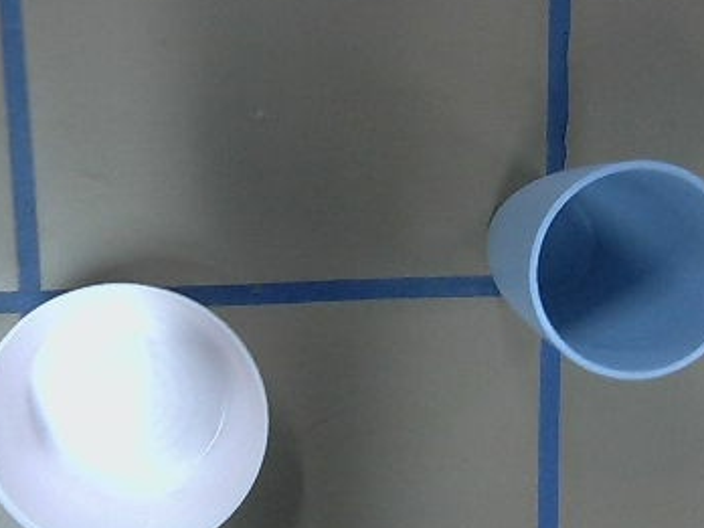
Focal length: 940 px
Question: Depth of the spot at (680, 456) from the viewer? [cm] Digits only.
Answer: 49.2

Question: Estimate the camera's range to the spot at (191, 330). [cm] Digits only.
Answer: 45.1

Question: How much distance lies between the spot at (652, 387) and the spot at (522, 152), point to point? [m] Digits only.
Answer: 0.138

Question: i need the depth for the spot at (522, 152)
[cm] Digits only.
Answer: 46.4

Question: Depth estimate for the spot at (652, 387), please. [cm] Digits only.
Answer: 48.5

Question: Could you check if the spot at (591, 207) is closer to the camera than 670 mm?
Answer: yes

